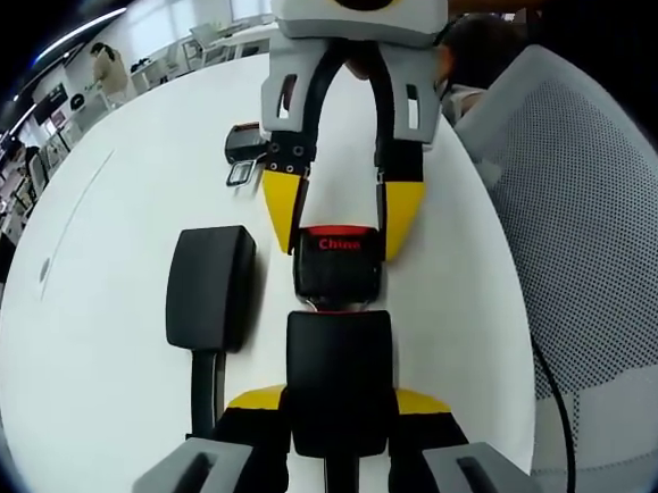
Query: Is the point at x=366, y=160 nearer the camera than the point at x=382, y=301, or is it the reverse?
Result: point at x=382, y=301
Query: Using depth, how far is the point at x=366, y=160 from the point at x=172, y=299 (centimetres)? Leave out the unit.
Result: 19.8
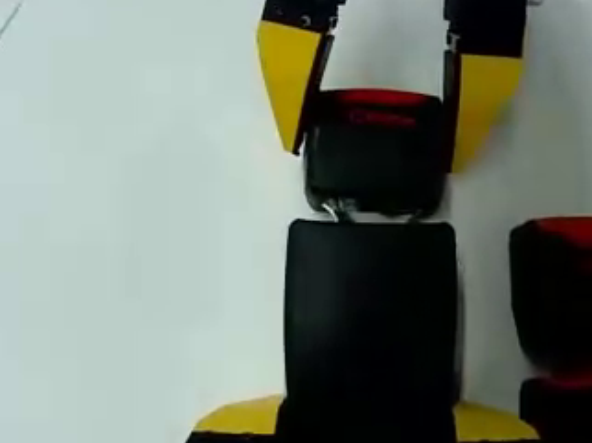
Query: Is the point at x=70, y=423 nearer the camera than the point at x=34, y=120, or is it the reverse?
Result: point at x=70, y=423
Query: Using depth, how far is the point at x=204, y=318 from the point at x=155, y=230 (centimetres)? Leave out the unit.
Result: 4.5
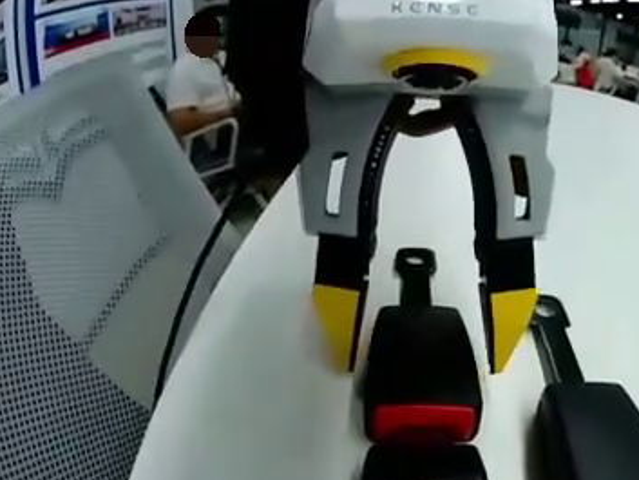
Query: Is the point at x=344, y=345 nearer the camera than the point at x=122, y=153, or is it the reverse?
Result: point at x=344, y=345
Query: Using depth, how far is the point at x=122, y=153 from the point at x=218, y=98 (centimetres)? Leave out the unit.
Result: 192.1
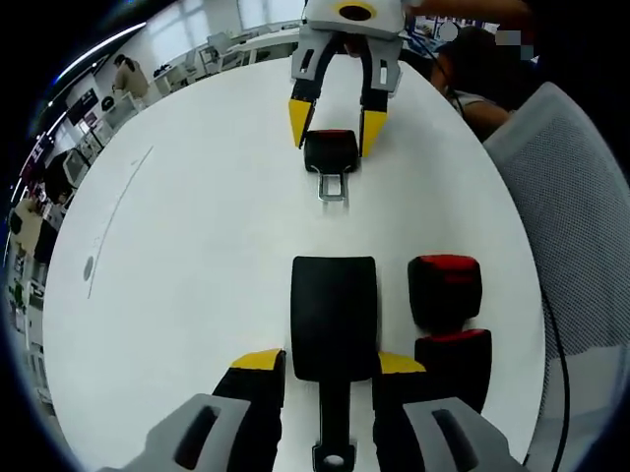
Query: Is the point at x=300, y=138 nearer the camera than the point at x=230, y=161, or is it the reverse?
Result: point at x=300, y=138
Query: Using depth, how far is the point at x=230, y=161 from the point at x=179, y=235 (centimetres)? Leave out the unit.
Result: 10.4
